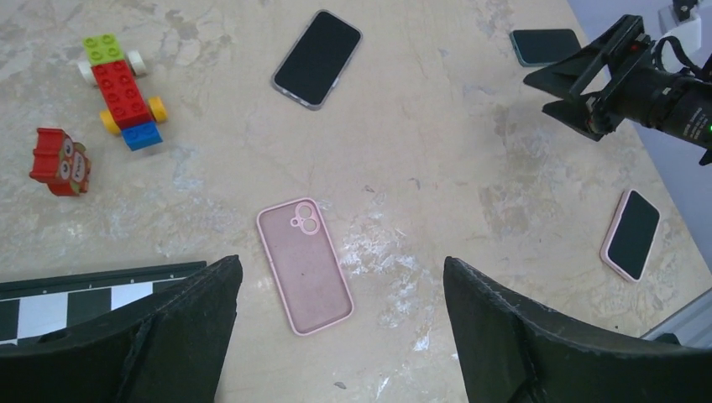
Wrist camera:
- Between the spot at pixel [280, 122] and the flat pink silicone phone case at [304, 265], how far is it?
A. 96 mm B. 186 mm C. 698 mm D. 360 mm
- B
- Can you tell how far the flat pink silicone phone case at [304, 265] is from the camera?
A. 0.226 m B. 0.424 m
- B
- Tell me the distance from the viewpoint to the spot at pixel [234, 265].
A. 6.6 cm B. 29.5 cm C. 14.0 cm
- C
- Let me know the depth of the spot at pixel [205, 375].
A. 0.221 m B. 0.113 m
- B
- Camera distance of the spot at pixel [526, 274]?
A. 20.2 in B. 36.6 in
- A
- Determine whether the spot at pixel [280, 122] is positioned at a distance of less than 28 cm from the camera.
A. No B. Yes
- A
